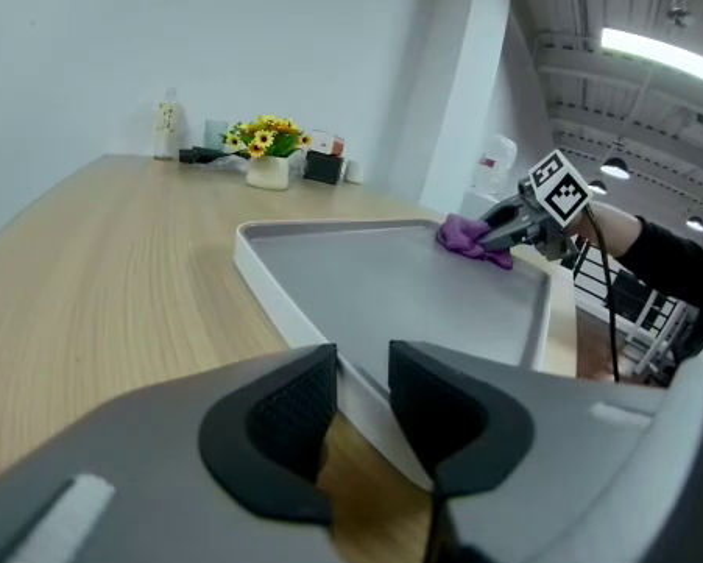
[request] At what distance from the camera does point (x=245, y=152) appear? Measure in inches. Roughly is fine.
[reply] 19 inches.
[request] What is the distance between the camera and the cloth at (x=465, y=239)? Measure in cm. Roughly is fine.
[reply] 34 centimeters.
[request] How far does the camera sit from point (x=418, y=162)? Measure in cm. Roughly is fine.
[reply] 104 centimeters.
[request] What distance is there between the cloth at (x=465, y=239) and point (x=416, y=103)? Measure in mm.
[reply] 1055 millimeters.
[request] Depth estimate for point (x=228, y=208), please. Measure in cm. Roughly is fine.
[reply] 33 centimeters.
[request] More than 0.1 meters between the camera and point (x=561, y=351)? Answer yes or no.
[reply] Yes.
